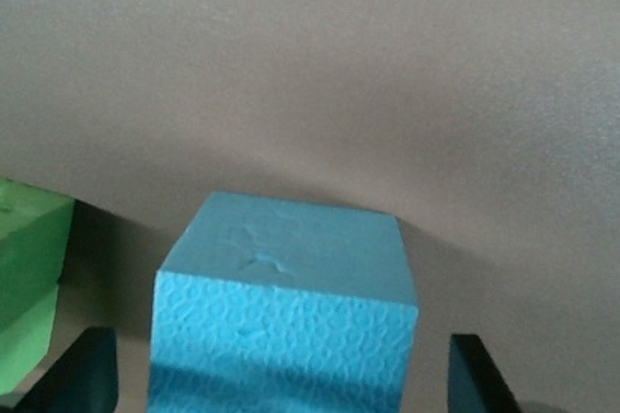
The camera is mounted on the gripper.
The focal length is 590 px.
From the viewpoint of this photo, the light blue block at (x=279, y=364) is 0.13m away.
